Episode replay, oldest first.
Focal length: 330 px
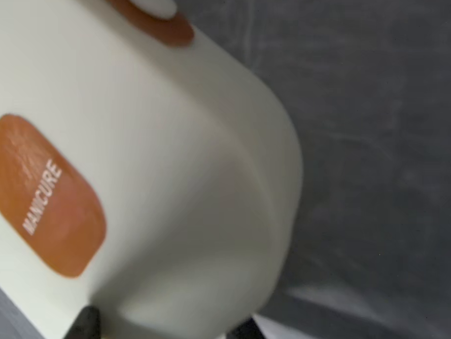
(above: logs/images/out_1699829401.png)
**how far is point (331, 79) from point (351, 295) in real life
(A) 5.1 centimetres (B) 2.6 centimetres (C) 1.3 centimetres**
(A)

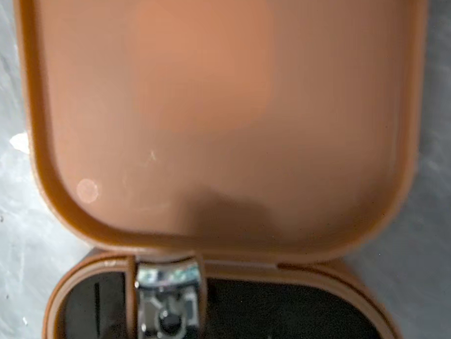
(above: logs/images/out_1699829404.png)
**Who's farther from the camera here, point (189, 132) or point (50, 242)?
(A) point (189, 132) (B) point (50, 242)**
(B)

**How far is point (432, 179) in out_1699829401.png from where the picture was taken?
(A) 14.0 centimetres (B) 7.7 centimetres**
(B)

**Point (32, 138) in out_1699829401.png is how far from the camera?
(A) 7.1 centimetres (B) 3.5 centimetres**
(A)

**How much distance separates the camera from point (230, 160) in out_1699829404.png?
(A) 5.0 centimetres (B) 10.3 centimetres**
(B)

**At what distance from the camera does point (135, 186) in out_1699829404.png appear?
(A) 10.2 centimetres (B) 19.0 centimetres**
(A)

